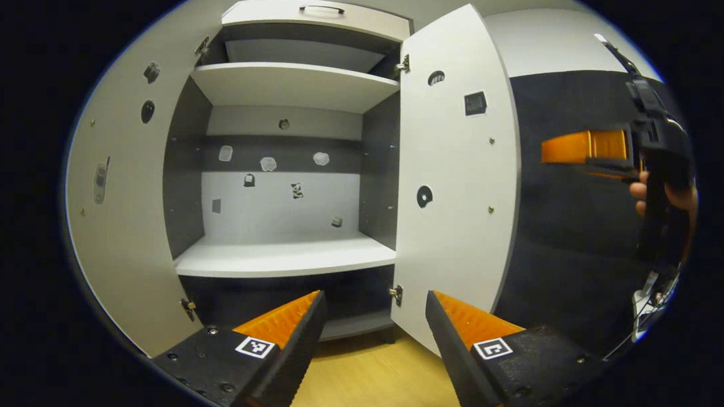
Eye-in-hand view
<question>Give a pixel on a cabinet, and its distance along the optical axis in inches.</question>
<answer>(285, 259), 16.2 in</answer>
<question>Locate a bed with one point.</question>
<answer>I can't see the bed here.</answer>
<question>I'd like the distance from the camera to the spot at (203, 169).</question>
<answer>About 19.3 in from the camera.</answer>
